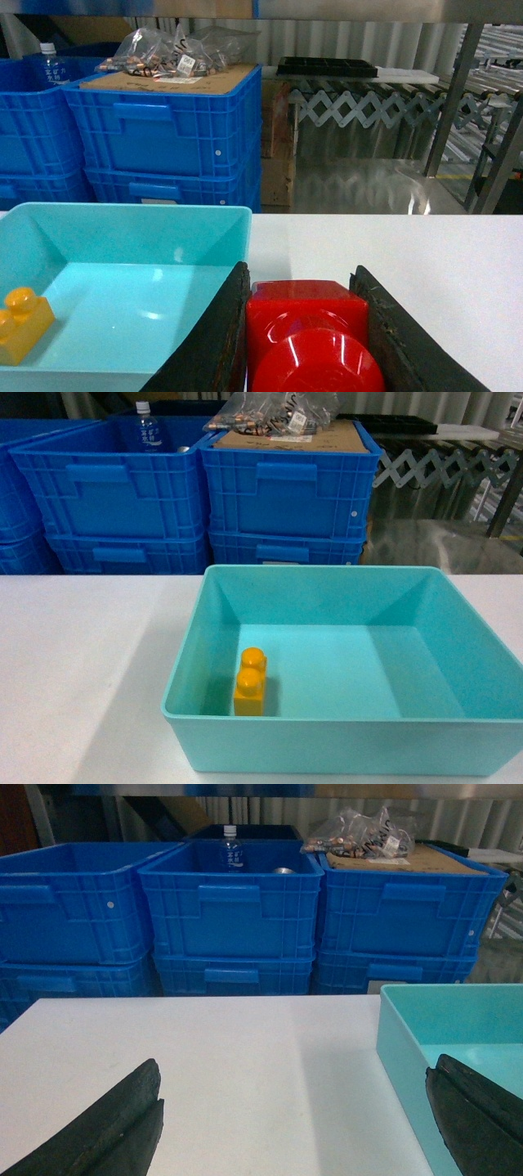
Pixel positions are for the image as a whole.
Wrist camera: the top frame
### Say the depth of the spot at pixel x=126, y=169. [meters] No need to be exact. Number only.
0.65

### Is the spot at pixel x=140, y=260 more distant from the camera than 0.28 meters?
yes

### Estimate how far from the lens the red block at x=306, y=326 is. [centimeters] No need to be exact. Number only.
8

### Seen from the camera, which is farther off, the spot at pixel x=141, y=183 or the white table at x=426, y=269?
spot at pixel x=141, y=183

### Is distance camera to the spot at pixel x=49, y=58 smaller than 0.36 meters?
no

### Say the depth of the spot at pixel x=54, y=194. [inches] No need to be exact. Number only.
26

